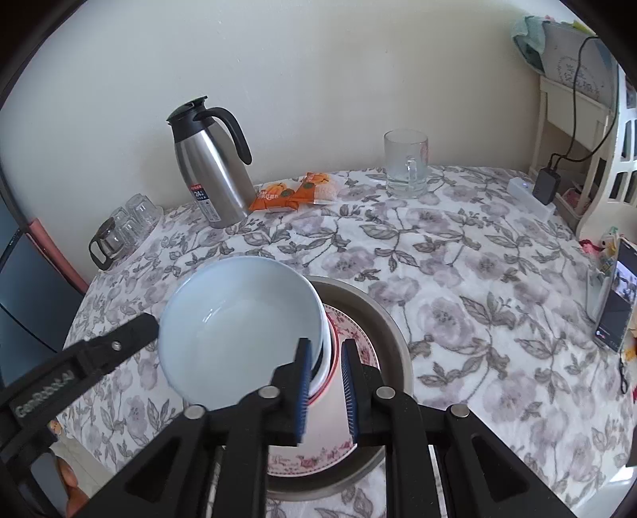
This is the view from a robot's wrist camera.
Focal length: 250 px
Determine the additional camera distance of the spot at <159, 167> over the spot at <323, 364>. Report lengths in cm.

39.5 cm

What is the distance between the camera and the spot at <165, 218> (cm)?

60.3 cm

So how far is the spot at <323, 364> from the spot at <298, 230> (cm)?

30.0 cm

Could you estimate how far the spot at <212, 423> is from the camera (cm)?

6.4 cm

